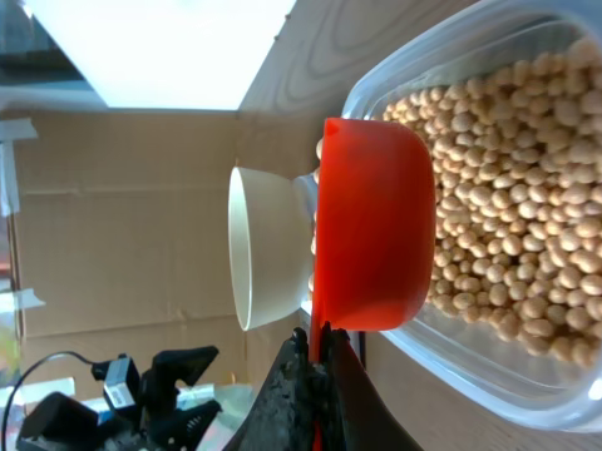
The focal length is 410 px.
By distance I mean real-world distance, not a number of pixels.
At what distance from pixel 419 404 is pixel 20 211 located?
1.139 metres

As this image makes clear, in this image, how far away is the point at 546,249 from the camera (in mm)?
131

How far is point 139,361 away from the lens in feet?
3.817

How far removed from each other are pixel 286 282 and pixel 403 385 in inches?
5.06

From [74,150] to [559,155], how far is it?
1.190 meters

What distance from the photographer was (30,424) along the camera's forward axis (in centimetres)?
48.0

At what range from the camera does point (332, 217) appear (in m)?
0.097

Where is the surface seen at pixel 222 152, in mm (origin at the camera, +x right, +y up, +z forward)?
(-226, 212, 1178)

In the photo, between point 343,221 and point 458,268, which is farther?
point 458,268

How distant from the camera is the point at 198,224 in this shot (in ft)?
3.843

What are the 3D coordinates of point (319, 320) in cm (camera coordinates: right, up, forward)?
(0.4, -2.3, 9.7)

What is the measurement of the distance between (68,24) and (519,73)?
0.697m

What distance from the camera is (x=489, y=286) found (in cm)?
15.1

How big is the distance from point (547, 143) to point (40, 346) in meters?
1.302

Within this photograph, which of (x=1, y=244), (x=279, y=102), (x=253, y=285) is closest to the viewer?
(x=253, y=285)

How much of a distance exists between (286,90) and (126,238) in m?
0.732

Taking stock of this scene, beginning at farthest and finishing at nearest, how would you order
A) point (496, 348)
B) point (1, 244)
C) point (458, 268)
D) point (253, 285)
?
point (1, 244) > point (253, 285) > point (458, 268) > point (496, 348)

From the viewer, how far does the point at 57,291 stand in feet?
3.603

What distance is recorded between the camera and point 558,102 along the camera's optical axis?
0.116 metres

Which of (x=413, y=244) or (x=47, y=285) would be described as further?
(x=47, y=285)

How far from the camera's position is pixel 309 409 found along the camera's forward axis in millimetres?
71

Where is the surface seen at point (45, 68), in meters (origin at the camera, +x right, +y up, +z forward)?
(-0.663, 0.409, 1.050)

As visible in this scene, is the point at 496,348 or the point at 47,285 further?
the point at 47,285
